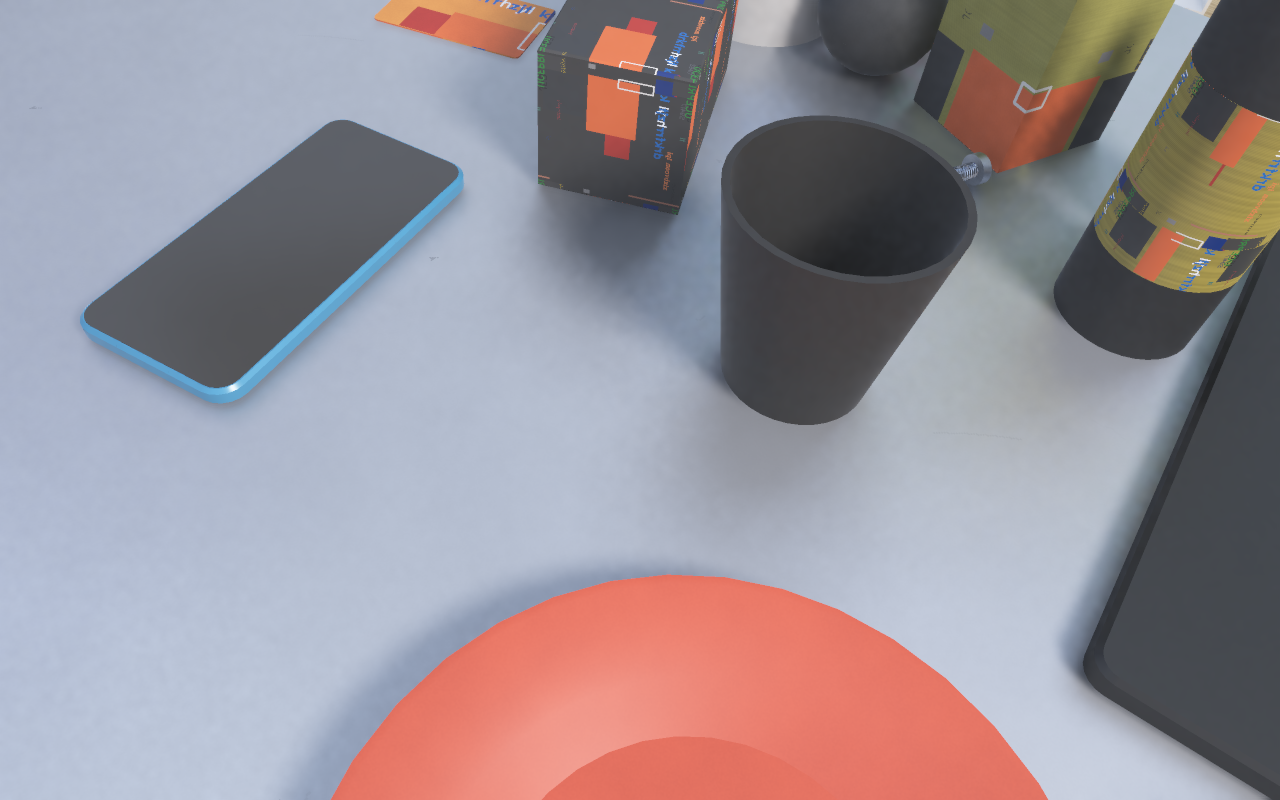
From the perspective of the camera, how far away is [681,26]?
40.2cm

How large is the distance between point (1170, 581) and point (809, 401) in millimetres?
134

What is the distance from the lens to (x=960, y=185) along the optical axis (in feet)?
1.044

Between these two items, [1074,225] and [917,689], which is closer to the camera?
[917,689]

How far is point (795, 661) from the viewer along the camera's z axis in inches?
11.27

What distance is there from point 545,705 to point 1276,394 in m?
0.311

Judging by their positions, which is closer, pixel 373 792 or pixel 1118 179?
pixel 373 792

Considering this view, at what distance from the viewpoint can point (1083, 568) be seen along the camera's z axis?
0.331 metres

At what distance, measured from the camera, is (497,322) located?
0.382m

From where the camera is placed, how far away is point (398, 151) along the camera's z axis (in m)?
0.432

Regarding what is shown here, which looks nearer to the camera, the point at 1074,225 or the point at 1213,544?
the point at 1213,544

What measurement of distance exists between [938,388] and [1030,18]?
0.592ft

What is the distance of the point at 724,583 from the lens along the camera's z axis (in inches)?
11.56

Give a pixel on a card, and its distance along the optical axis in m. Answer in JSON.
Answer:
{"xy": [472, 22], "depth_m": 0.517}

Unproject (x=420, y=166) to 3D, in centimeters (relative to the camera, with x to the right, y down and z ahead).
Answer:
(-9.9, -10.5, 42.6)

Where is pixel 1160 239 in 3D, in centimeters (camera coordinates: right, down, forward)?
(19.7, -6.1, 35.6)

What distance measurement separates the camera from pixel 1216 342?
0.408 meters

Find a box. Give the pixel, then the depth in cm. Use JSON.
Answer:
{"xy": [630, 96], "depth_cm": 39.0}

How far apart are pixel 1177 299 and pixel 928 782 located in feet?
0.725
